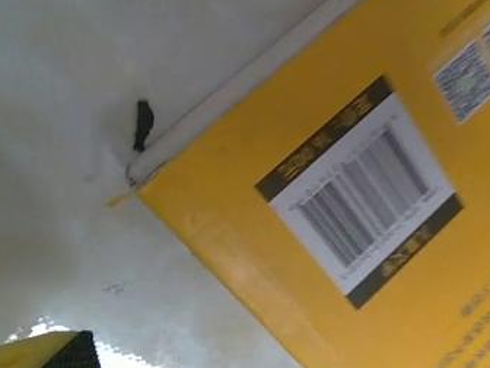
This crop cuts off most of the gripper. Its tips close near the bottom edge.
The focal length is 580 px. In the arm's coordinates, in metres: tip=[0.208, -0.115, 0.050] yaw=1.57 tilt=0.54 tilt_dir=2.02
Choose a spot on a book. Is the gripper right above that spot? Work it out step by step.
Book: pixel (487, 164)
Where the gripper would land: (270, 301)
Offset right in the picture ≈ 0.054 m
Offset up in the picture ≈ 0.023 m
Picture right, in the arm's axes = (cos(yaw), sin(yaw)) = (cos(1.57), sin(1.57)) = (0.001, 1.000)
Picture up, in the arm's axes = (-sin(yaw), cos(yaw)) = (-1.000, 0.001)
Move = offset right × picture right + offset up × picture up = 0.054 × (0.001, 1.000) + 0.023 × (-1.000, 0.001) = (-0.023, 0.054) m
Target = tip + move = (0.208, -0.115) + (-0.023, 0.054) = (0.185, -0.061) m
Length of the move = √((-0.023)² + 0.054²) = 0.059 m
Lined up (within 0.02 m)? 0.059 ≥ 0.02, so no
